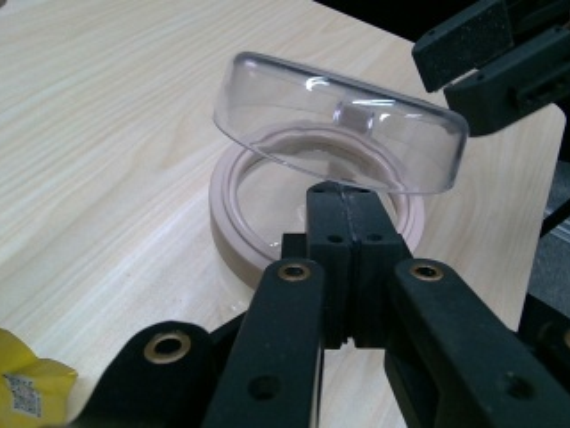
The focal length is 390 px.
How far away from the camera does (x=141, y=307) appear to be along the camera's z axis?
20.9cm

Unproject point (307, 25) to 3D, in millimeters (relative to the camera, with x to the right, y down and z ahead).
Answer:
(25, -203, 415)

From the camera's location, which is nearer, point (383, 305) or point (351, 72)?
point (383, 305)

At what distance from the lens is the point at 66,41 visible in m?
0.351

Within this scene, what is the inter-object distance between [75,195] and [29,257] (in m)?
0.047

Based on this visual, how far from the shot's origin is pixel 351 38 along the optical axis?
0.409 m

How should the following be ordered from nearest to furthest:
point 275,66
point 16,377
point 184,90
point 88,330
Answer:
1. point 275,66
2. point 16,377
3. point 88,330
4. point 184,90

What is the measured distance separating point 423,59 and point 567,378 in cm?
14.3

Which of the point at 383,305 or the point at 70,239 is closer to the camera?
the point at 383,305

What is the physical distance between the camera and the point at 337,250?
8.0 cm

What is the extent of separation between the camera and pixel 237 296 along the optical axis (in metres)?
0.217

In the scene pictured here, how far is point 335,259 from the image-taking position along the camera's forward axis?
8.1 centimetres

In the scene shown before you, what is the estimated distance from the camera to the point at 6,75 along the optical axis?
1.029 ft

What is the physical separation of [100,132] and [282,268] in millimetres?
257

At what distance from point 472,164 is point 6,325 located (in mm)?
322

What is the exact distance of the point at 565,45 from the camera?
0.373 ft

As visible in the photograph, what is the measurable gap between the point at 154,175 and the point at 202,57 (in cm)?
14.8

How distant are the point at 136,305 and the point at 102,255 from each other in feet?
0.126

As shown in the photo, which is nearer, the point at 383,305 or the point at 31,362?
the point at 383,305

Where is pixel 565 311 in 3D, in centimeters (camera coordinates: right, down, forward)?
(71.4, 24.7, 93.0)

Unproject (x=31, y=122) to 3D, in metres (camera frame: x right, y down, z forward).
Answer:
(-0.179, -0.065, 0.285)

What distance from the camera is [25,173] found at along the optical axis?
256 mm

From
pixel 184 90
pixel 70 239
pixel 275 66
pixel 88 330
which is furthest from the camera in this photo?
pixel 184 90
